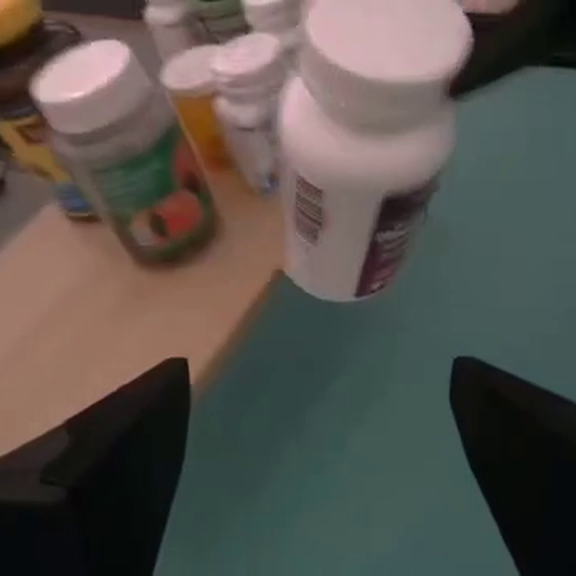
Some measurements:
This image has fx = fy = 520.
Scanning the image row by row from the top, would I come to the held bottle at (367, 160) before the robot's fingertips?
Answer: Yes.
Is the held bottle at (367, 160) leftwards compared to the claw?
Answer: No.
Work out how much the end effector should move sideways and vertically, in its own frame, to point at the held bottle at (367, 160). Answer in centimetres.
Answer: Right: 1.9cm; up: 3.8cm.
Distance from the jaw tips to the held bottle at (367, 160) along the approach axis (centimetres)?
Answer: 7.4cm.
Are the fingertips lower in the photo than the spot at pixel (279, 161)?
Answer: Yes.
